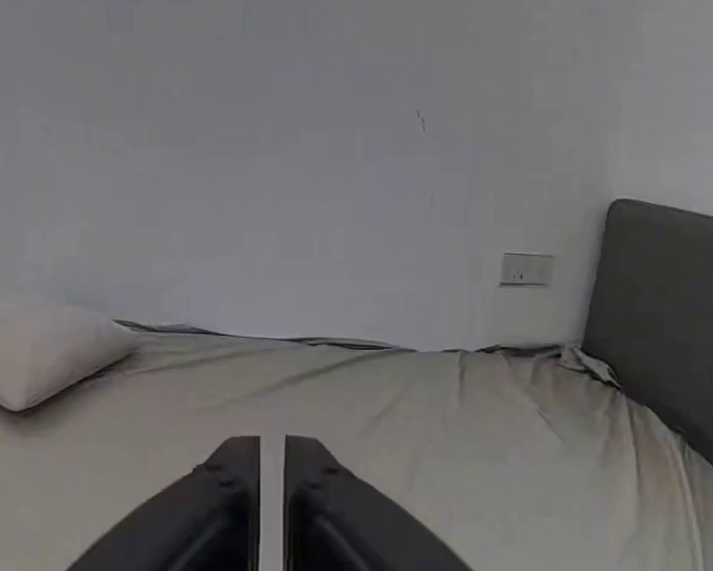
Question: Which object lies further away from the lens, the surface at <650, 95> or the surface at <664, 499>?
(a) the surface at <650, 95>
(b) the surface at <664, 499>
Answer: (a) the surface at <650, 95>

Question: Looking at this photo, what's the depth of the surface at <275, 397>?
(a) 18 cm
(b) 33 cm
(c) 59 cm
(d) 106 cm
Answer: (d) 106 cm

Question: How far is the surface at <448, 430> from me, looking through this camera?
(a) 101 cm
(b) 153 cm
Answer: (a) 101 cm

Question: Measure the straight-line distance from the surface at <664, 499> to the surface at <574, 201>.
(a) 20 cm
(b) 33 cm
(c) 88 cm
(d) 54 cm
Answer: (c) 88 cm

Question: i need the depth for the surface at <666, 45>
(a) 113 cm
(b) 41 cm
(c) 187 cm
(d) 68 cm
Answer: (a) 113 cm

